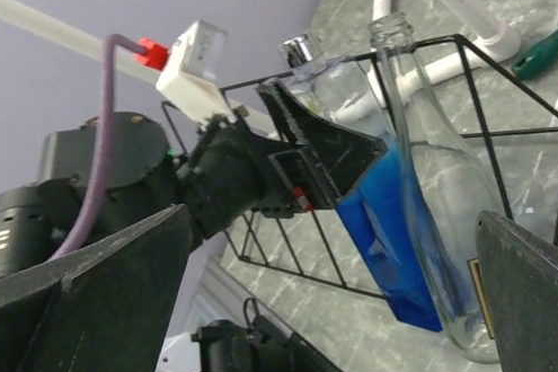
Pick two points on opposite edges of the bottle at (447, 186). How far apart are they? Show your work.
True size ≈ 7.2 cm
Endpoints: (404, 195), (494, 178)
Apparent size = √((494 − 404)² + (195 − 178)²) = 92 px
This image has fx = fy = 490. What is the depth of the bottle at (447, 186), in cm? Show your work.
Distance = focal length × true size / apparent size = 490 × 7.2 / 92 = 38.3 cm
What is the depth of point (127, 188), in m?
0.26
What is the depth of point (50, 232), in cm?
29.5
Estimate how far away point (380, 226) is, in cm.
43.5
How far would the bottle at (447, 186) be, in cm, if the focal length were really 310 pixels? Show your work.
Distance = focal length × true size / apparent size = 310 × 7.2 / 92 = 24.3 cm
